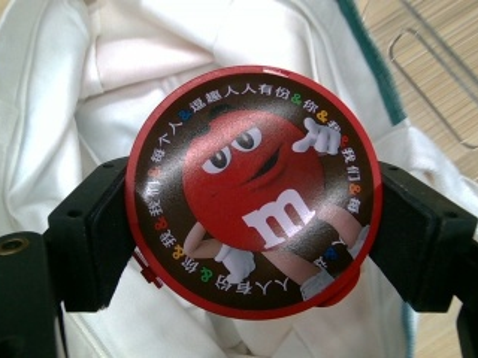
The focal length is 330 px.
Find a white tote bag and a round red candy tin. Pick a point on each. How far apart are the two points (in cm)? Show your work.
White tote bag: pixel (90, 58), depth ≈ 23.6 cm
Round red candy tin: pixel (254, 181), depth ≈ 8.1 cm
Gap in the image plane ≈ 13.8 cm
Depth gap = 23.6 - 8.1 = 15.5 cm
Distance = sqrt(gap in the image plane^2 + depth gap^2) = sqrt(13.8^2 + 15.5^2) = 20.8 cm
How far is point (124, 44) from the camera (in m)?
0.25
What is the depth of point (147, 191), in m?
0.08
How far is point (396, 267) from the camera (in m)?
0.08
